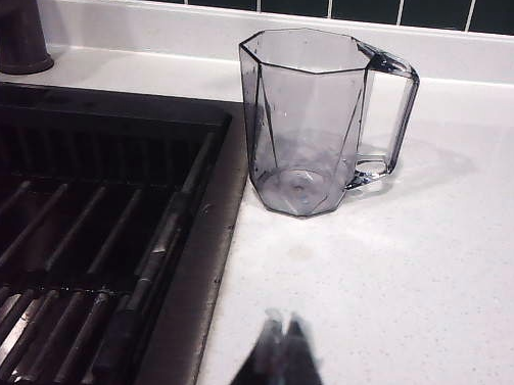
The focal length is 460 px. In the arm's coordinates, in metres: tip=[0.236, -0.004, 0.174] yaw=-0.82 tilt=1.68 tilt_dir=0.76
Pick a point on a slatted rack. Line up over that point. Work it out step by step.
Slatted rack: at (66, 262)
Where the gripper would land: below the picture
Offset right in the picture ≈ -0.170 m
Offset up in the picture ≈ 0.192 m
Picture right, in the arm's axes = (cos(yaw), sin(yaw)) = (cos(-0.82), sin(-0.82)) = (0.682, -0.731)
Picture up, in the arm's axes = (-sin(yaw), cos(yaw)) = (0.731, 0.682)
Move = offset right · picture right + offset up · picture up = -0.170 · (0.682, -0.731) + 0.192 · (0.731, 0.682) = (0.024, 0.255) m
Goal = tip + move = (0.236, -0.004) + (0.024, 0.255) = (0.260, 0.251) m
Length of the move = √(0.024² + 0.255²) = 0.256 m
Lined up to begin with (within 0.02 m)? 0.256 ≥ 0.02, so no
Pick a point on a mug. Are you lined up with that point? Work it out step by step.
Mug: at (313, 121)
Where the gripper would land: below the picture
Offset right in the picture ≈ -0.001 m
Offset up in the picture ≈ 0.178 m
Picture right, in the arm's axes = (cos(yaw), sin(yaw)) = (cos(-0.82), sin(-0.82)) = (0.682, -0.731)
Picture up, in the arm's axes = (-sin(yaw), cos(yaw)) = (0.731, 0.682)
Move = offset right · picture right + offset up · picture up = -0.001 · (0.682, -0.731) + 0.178 · (0.731, 0.682) = (0.129, 0.122) m
Goal = tip + move = (0.236, -0.004) + (0.129, 0.122) = (0.365, 0.118) m
Length of the move = √(0.129² + 0.122²) = 0.178 m
Lined up (within 0.02 m)? 0.178 ≥ 0.02, so no
